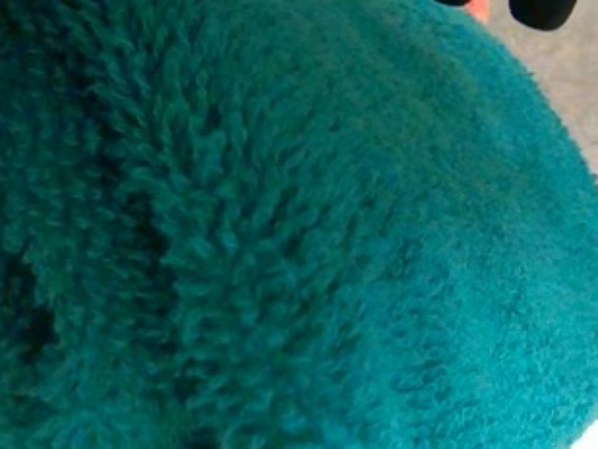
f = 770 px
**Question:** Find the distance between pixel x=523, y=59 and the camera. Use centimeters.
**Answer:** 75.0

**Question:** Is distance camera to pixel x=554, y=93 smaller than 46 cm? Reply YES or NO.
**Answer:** NO

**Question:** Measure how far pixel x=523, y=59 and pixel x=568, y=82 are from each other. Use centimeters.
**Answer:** 5.6

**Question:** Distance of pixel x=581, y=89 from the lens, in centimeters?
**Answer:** 70.5

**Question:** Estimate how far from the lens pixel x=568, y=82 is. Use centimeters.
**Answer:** 71.5

